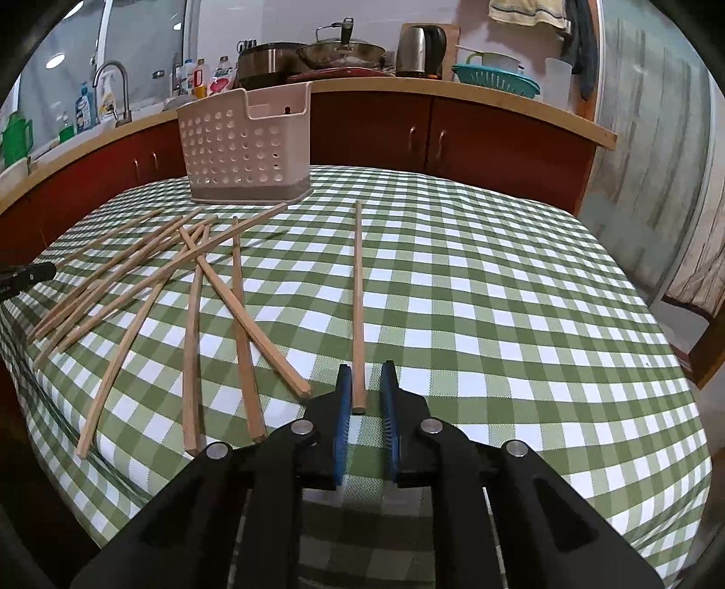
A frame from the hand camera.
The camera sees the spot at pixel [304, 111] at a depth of 249 mm.
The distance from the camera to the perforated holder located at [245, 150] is 257 mm.
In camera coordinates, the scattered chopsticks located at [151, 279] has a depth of 165 mm.
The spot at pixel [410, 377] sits 132 mm from the camera.
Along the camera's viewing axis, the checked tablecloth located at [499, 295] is 185 mm out.
